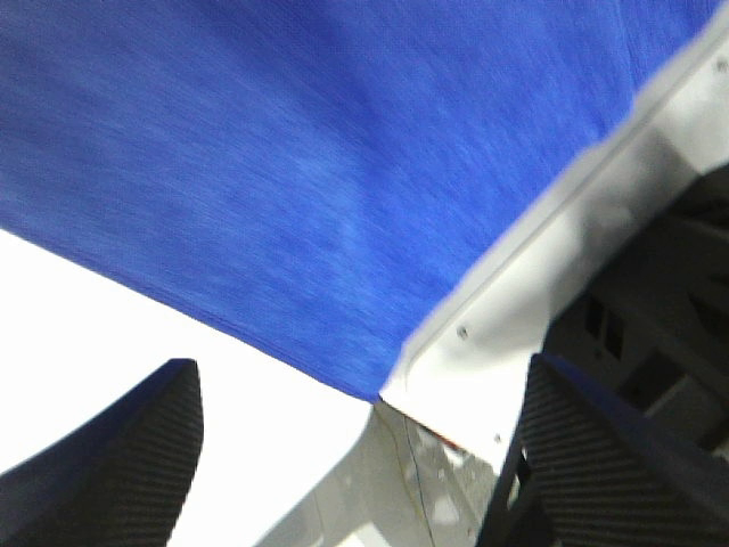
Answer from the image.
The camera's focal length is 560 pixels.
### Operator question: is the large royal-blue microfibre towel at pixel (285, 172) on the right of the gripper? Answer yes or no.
no

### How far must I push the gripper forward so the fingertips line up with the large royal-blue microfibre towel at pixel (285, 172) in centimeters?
about 8.5cm

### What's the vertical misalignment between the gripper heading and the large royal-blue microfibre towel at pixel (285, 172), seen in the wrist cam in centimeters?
up 2.9cm

